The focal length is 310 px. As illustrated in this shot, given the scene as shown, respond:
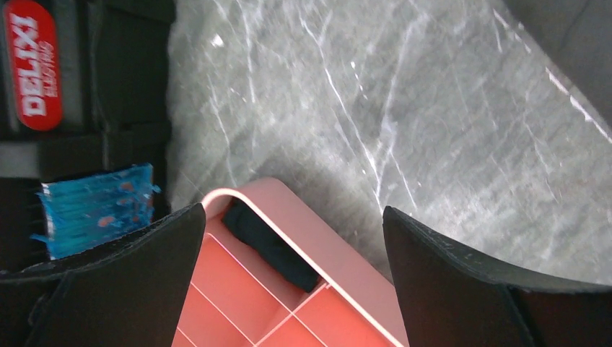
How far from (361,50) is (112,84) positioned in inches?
7.97

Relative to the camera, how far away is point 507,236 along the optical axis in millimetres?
265

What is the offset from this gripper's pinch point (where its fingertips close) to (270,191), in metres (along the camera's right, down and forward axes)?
(-0.025, -0.003, 0.128)

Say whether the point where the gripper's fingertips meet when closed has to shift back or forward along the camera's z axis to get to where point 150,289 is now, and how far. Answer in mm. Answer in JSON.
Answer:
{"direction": "back", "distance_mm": 51}

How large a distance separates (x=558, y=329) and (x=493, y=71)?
0.792ft

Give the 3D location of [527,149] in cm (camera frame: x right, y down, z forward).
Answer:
(17.7, -2.1, 24.6)

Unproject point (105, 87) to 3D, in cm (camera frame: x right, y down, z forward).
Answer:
(-15.0, -6.6, 23.2)

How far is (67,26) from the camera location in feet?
0.670

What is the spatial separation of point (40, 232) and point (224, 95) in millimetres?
189

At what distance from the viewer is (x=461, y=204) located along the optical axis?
27.1 centimetres

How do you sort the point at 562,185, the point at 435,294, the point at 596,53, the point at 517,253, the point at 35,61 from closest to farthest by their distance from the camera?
the point at 435,294 → the point at 35,61 → the point at 596,53 → the point at 562,185 → the point at 517,253

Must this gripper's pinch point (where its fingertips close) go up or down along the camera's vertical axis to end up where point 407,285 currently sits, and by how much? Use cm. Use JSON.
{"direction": "down", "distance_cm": 2.3}

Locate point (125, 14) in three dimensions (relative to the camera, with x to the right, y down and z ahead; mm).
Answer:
(-140, -125, 240)

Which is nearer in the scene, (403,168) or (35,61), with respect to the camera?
(35,61)

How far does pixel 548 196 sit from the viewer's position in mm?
249

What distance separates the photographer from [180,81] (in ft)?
1.078

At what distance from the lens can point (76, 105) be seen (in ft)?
0.720

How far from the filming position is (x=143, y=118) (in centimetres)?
30.0

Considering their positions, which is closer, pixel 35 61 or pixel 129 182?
pixel 35 61

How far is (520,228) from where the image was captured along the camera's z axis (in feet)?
0.855

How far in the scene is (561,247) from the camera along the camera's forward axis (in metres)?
0.255

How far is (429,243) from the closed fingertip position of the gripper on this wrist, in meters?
0.070

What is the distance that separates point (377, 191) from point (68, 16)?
26.9 centimetres

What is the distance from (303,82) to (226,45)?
87 mm

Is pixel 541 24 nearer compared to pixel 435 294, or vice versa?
pixel 435 294

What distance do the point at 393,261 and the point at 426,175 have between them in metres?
0.165

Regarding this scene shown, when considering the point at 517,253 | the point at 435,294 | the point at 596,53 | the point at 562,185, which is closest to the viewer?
the point at 435,294
